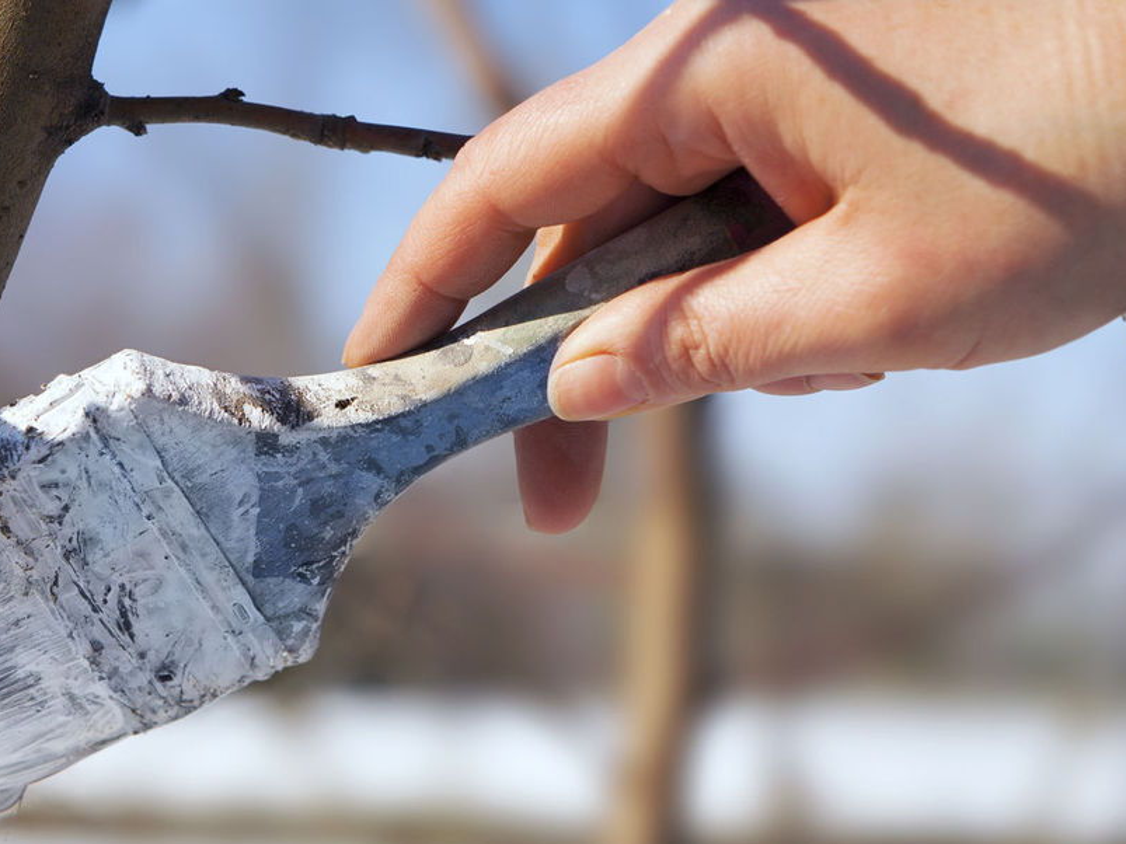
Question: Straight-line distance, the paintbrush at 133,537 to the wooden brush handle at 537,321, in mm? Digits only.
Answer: 85

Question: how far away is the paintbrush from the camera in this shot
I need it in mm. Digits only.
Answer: 242

